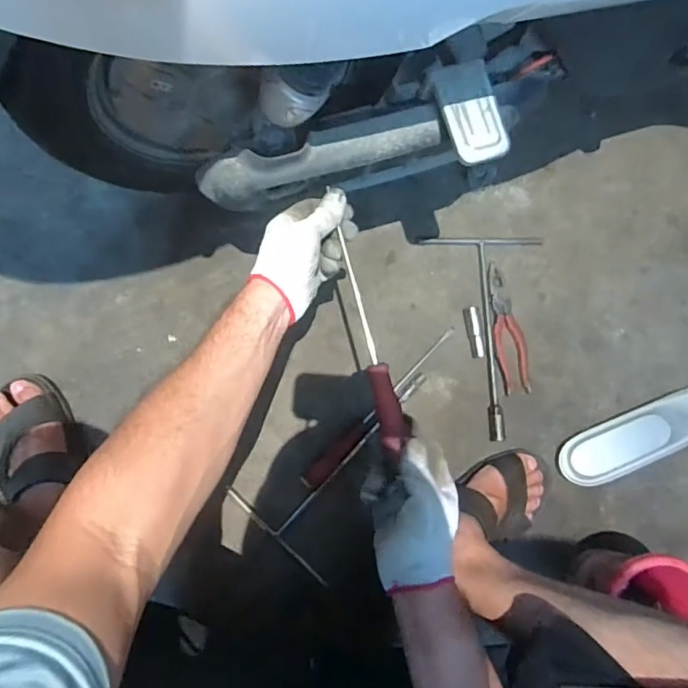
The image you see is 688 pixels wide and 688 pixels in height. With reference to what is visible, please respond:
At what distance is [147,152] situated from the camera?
52.4 cm

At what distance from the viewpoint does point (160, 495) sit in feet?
1.093

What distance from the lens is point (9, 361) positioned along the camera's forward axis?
26.36 inches

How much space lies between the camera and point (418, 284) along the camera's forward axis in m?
0.742

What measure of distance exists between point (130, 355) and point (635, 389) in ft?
2.488

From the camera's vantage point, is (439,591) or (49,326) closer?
(439,591)

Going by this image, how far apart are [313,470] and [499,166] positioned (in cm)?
52.7

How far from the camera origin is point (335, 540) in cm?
68.4

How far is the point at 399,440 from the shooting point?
0.467 meters

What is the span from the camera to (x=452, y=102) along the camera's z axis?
0.424 metres

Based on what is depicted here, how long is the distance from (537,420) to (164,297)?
0.573 m

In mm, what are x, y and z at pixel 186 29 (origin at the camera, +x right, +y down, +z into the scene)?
(-87, -174, 267)

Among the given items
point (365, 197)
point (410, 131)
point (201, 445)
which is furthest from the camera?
point (365, 197)

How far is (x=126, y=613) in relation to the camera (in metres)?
0.290

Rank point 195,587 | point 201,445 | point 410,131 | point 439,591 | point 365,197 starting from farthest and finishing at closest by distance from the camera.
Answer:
point 365,197 > point 195,587 > point 410,131 > point 439,591 > point 201,445

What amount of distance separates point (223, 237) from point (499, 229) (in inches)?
16.91

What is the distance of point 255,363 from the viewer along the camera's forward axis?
16.55 inches

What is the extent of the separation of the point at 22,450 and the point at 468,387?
59.7 centimetres

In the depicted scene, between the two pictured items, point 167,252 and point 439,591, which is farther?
point 167,252

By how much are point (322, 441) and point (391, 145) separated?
16.04 inches

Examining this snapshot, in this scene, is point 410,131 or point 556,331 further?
point 556,331

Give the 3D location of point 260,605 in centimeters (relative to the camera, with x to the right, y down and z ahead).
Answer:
(-10.9, 34.2, 64.8)

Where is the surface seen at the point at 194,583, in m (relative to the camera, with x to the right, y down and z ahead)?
(-0.198, 0.316, 0.653)
